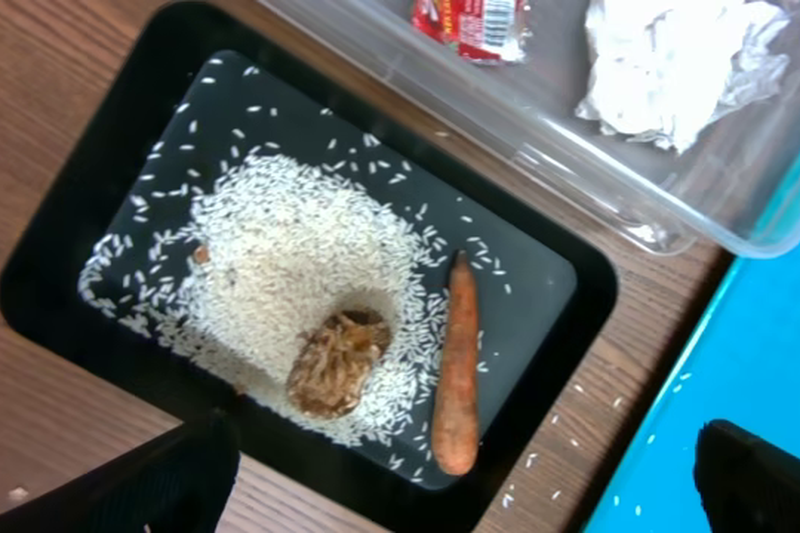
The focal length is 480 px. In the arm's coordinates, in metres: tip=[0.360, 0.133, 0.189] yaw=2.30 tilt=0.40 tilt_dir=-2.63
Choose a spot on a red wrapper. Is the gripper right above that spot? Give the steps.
Red wrapper: at (474, 24)
Going straight down, the gripper lands at: (436, 303)
Offset right in the picture: about 0.020 m
Offset up in the picture: about 0.158 m
Picture right, in the arm's axes = (cos(yaw), sin(yaw)) = (cos(2.30), sin(2.30)) = (-0.666, 0.746)
Picture up, in the arm's axes = (-sin(yaw), cos(yaw)) = (-0.746, -0.666)
Move = offset right * picture right + offset up * picture up = 0.020 * (-0.666, 0.746) + 0.158 * (-0.746, -0.666) = (-0.131, -0.090) m
Goal = tip + move = (0.360, 0.133) + (-0.131, -0.090) = (0.229, 0.043) m
Length of the move = sqrt((-0.131)^2 + (-0.090)^2) = 0.159 m
Lined up (within 0.02 m)? 0.159 >= 0.02, so no
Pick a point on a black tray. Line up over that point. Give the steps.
Black tray: at (191, 31)
Going straight down, the gripper lands at: (436, 303)
Offset right in the picture: about -0.131 m
Offset up in the picture: about 0.148 m
Picture right, in the arm's axes = (cos(yaw), sin(yaw)) = (cos(2.30), sin(2.30)) = (-0.666, 0.746)
Picture up, in the arm's axes = (-sin(yaw), cos(yaw)) = (-0.746, -0.666)
Move = offset right * picture right + offset up * picture up = -0.131 * (-0.666, 0.746) + 0.148 * (-0.746, -0.666) = (-0.023, -0.196) m
Goal = tip + move = (0.360, 0.133) + (-0.023, -0.196) = (0.337, -0.063) m
Length of the move = sqrt((-0.023)^2 + (-0.196)^2) = 0.197 m
Lined up already (within 0.02 m)? 0.197 >= 0.02, so no
